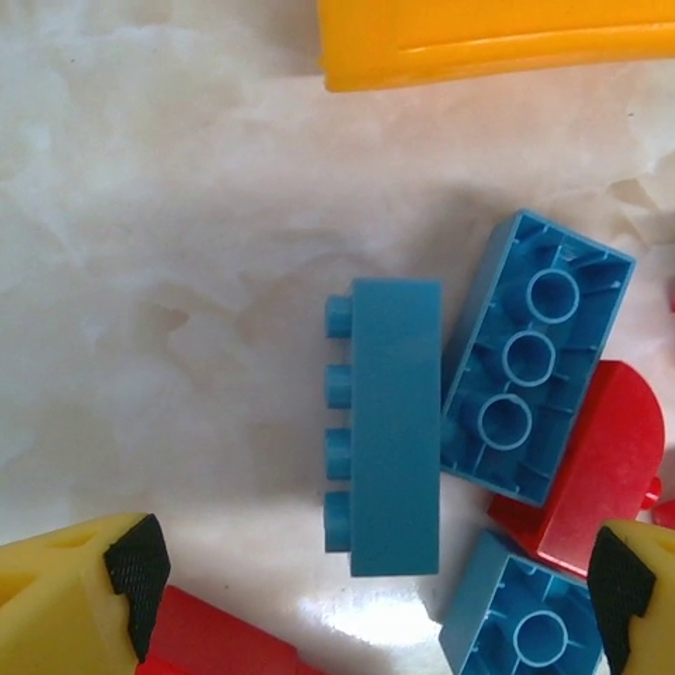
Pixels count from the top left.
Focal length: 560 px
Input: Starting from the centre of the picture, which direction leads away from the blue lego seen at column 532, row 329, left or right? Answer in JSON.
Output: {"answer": "left"}
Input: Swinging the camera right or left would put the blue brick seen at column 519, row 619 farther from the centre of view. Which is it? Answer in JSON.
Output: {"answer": "left"}
